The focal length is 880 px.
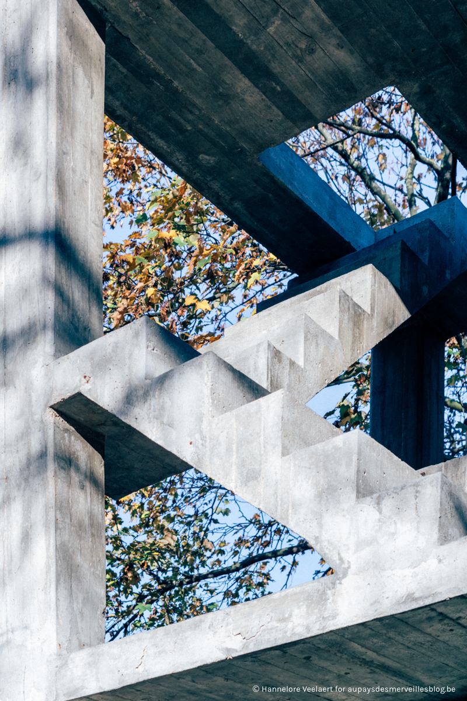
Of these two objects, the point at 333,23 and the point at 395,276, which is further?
the point at 395,276

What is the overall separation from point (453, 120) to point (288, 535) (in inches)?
305

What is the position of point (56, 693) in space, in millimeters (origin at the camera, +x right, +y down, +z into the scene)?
(-721, 1397, 3609)

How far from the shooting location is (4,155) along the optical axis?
454cm

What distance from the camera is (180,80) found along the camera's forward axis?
5.64 meters

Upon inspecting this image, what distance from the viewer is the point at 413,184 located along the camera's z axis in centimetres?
1291

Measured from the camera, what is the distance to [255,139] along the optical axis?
6.18m

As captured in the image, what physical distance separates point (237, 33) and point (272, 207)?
1.85 meters

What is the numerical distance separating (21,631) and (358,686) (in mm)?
1445

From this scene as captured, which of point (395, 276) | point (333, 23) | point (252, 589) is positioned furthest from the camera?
point (252, 589)

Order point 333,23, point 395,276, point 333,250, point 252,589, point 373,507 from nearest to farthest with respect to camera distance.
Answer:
point 373,507 < point 333,23 < point 395,276 < point 333,250 < point 252,589

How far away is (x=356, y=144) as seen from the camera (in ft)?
44.7

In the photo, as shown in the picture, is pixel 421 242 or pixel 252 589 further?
pixel 252 589

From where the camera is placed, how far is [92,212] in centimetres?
453

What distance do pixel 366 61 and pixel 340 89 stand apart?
0.31m

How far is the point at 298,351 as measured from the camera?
470 cm

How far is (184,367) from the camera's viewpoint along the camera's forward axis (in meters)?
3.72

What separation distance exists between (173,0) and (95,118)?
2.97ft

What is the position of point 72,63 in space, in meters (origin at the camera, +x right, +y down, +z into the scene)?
(-0.83, -1.48, 4.55)

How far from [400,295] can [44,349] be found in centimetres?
281

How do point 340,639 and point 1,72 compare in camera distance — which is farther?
point 1,72

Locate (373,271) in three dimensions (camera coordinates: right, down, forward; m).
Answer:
(0.89, -0.51, 5.65)

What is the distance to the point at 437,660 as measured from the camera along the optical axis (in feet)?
11.2
